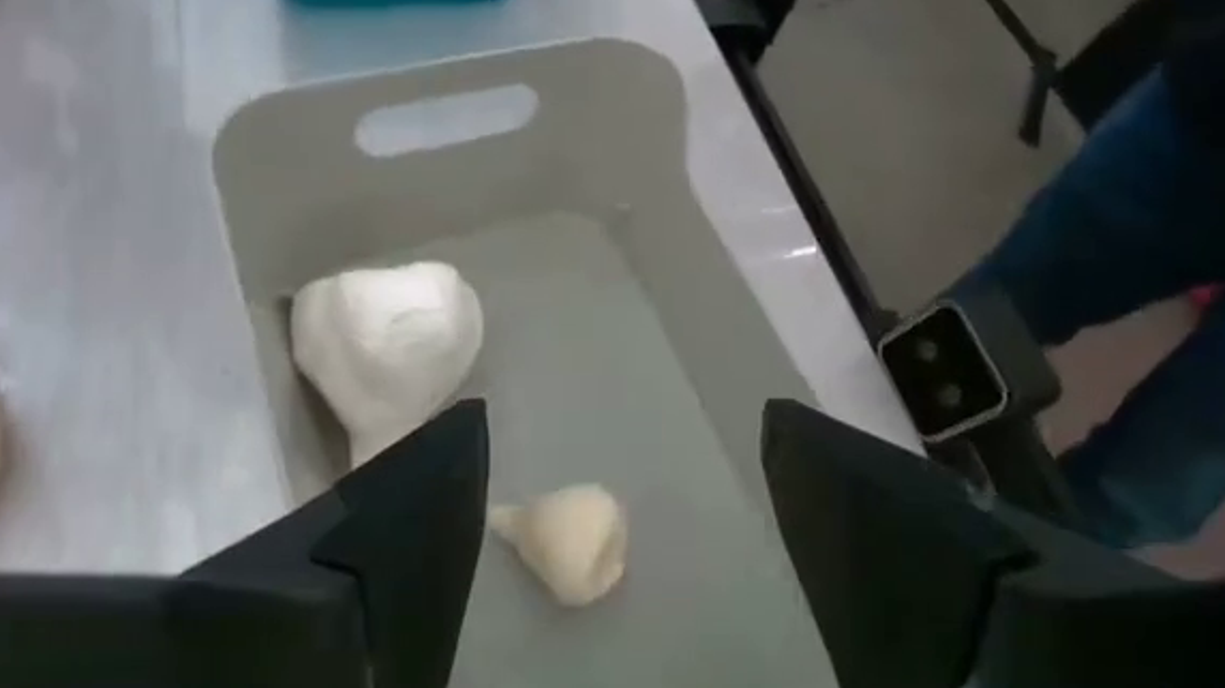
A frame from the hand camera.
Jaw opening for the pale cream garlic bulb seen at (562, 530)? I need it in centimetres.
Around 3.4 cm, I'd say.
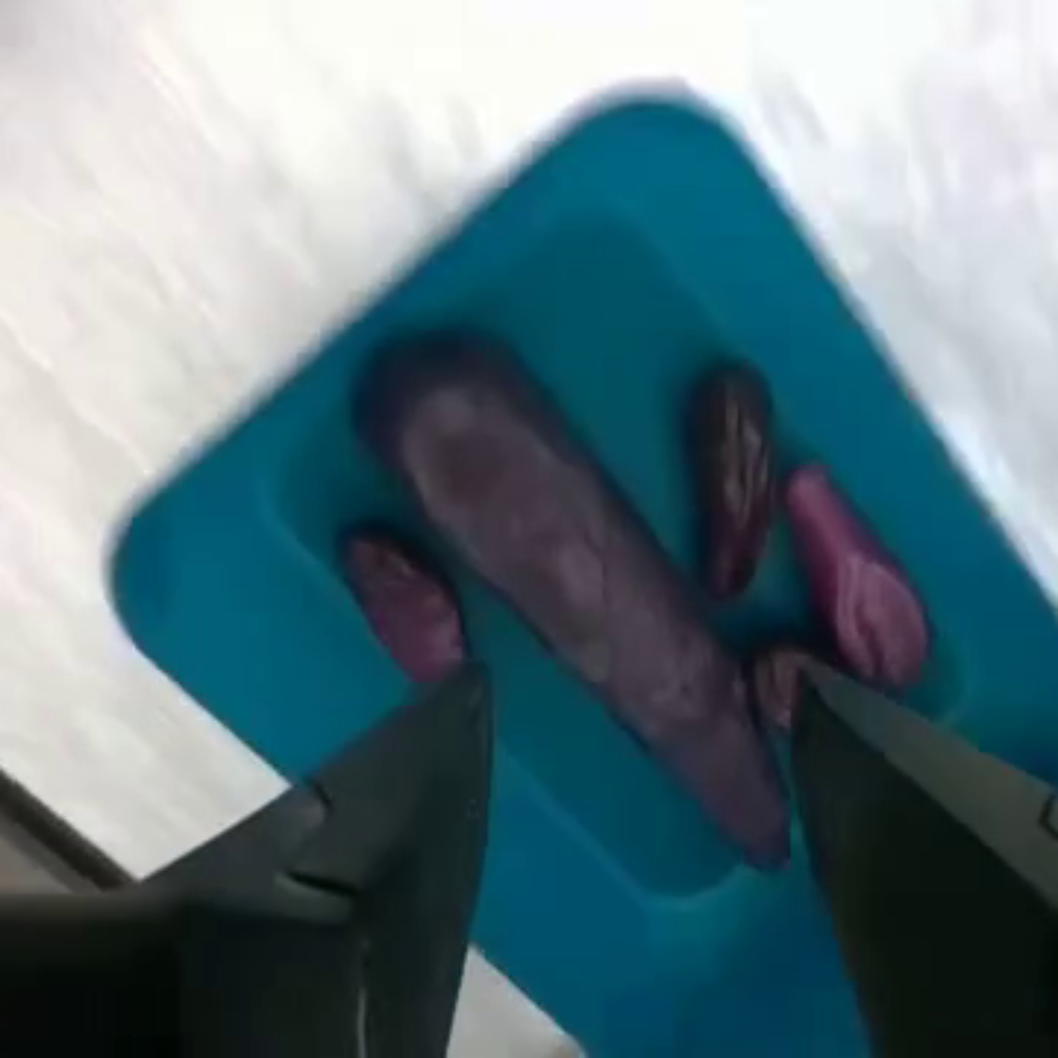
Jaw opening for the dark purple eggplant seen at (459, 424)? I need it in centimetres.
Around 3.1 cm, I'd say.
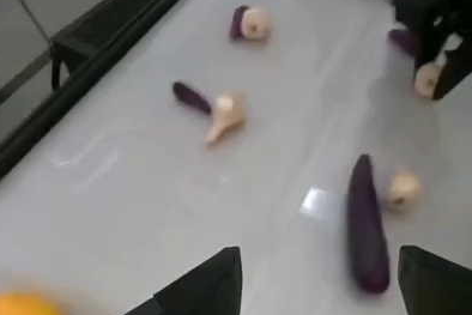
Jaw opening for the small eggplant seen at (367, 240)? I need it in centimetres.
Around 3.1 cm, I'd say.
